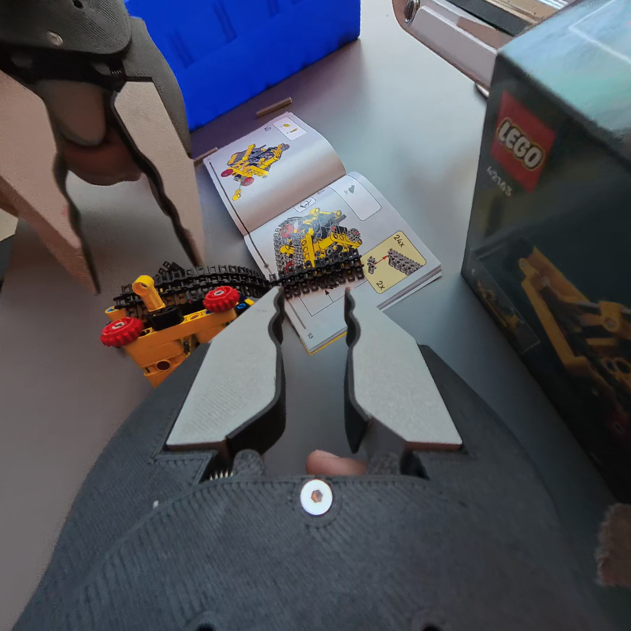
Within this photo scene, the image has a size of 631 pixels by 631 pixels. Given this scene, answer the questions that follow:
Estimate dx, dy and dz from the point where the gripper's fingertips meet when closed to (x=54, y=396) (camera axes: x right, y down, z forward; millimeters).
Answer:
(-204, 78, 55)

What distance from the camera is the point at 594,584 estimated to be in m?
0.11

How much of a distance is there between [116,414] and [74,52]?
0.21 meters

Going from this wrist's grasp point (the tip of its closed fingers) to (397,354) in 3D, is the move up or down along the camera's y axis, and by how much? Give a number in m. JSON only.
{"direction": "down", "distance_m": 0.027}

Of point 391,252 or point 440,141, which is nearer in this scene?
point 391,252

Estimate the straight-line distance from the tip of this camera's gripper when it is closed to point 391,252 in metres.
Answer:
0.06

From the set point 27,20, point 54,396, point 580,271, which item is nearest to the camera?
point 580,271

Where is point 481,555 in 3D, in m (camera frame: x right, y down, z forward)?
(0.027, 0.039, 0.043)

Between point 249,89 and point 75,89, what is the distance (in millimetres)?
206

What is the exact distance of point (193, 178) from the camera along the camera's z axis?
156 mm

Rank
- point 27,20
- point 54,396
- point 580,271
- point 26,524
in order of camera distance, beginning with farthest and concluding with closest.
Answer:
point 54,396, point 26,524, point 27,20, point 580,271

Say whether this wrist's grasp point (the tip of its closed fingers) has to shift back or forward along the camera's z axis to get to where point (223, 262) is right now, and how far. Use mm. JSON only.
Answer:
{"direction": "forward", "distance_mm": 66}

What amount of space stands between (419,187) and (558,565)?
0.21 metres

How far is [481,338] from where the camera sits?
0.495 ft

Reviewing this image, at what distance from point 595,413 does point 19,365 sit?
38.2 centimetres

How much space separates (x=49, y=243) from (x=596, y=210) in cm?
20.1

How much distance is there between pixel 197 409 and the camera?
7.0 centimetres

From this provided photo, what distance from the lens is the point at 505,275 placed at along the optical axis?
111 millimetres

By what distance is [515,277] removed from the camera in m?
0.10

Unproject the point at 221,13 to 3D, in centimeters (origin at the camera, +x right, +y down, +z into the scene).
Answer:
(-8.2, -26.4, 23.1)

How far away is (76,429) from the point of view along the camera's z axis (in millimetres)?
192

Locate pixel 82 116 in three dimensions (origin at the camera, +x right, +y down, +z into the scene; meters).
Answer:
(-0.129, -0.110, 0.146)

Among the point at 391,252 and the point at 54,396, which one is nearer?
the point at 391,252

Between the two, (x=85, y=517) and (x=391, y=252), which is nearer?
(x=85, y=517)

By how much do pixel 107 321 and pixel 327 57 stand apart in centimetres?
35.7

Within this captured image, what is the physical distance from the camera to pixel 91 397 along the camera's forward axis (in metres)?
0.20

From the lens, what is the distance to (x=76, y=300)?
0.798ft
